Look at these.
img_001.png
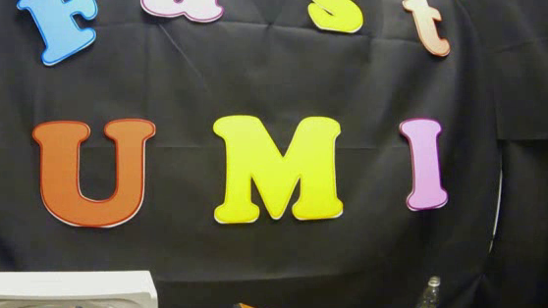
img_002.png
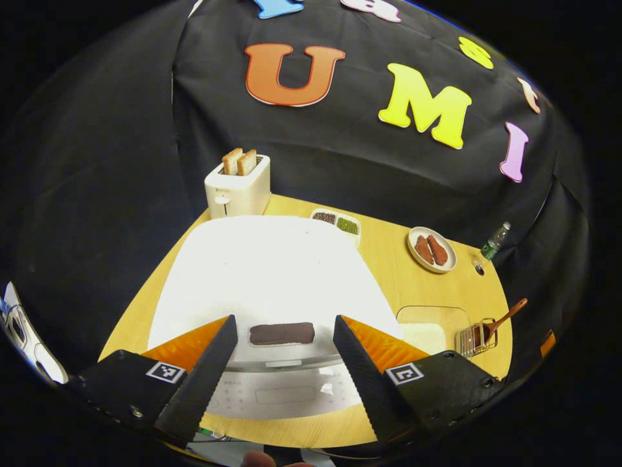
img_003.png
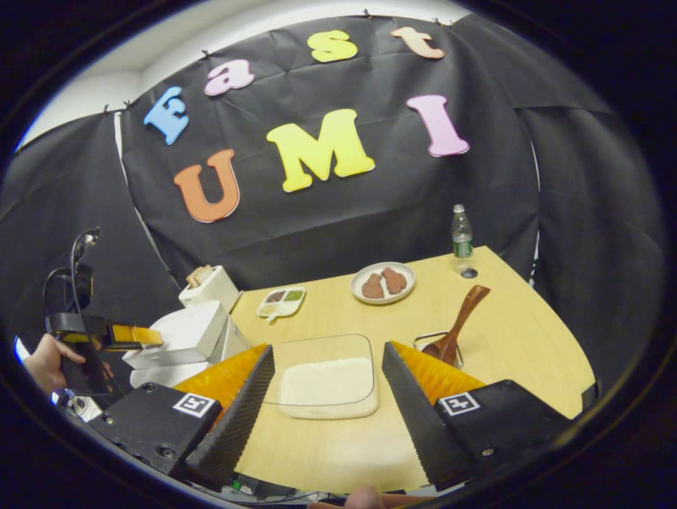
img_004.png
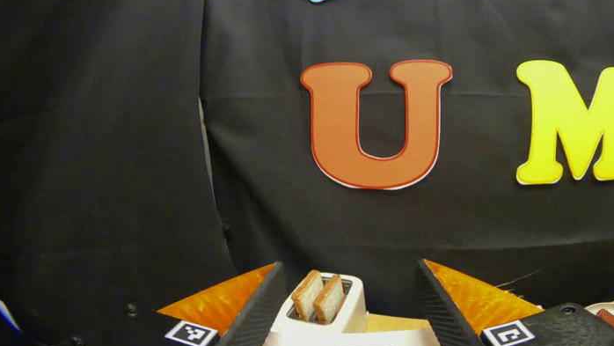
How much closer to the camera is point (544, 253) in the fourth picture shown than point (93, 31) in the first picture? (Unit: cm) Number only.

23.0

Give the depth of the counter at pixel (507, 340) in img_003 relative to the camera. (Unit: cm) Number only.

35.0

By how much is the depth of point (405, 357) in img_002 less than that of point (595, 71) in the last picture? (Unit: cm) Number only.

21.8

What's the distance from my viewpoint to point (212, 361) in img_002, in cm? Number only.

8.7

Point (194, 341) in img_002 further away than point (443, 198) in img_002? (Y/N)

N

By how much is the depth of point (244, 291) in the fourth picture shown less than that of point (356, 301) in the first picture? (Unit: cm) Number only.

68.3

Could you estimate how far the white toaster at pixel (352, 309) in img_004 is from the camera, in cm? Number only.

40.3

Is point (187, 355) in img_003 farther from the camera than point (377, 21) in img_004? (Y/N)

N

